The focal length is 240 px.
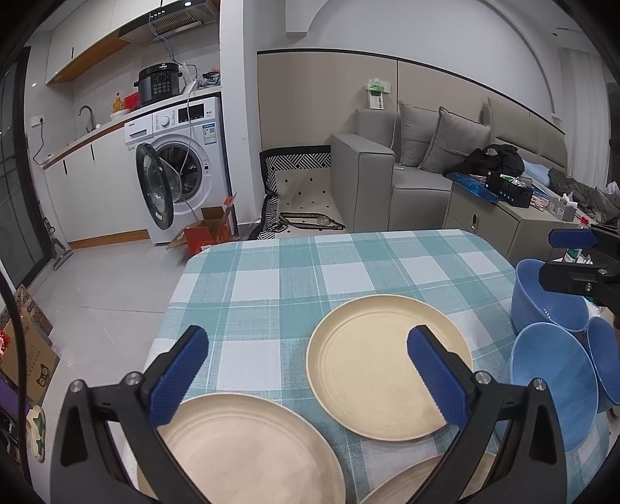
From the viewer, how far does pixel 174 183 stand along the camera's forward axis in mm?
1004

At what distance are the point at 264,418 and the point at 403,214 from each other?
1168mm

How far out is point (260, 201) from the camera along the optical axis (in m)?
1.544

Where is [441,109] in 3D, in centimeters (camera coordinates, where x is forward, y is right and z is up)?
(104.4, 79.1, 87.9)

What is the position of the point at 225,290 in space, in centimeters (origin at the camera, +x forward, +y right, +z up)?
(37.2, -13.7, -5.5)

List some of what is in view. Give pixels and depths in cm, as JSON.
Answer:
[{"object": "checked tablecloth", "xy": [271, 279], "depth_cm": 39.4}, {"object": "low cabinet", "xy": [503, 225], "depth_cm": 60.4}, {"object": "grey sofa", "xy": [387, 170], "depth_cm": 101.6}]

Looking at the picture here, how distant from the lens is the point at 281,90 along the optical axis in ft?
4.577

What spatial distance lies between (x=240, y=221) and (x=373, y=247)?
1.095 metres

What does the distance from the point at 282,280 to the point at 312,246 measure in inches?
4.49

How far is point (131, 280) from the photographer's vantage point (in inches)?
42.91

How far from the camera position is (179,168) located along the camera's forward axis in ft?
3.638

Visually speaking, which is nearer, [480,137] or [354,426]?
[354,426]

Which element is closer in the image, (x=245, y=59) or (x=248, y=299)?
(x=248, y=299)

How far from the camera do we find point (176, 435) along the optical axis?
165 mm

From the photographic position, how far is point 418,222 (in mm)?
1187

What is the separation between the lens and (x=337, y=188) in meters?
1.555

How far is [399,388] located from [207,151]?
129.0cm

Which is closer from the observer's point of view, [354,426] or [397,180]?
[354,426]
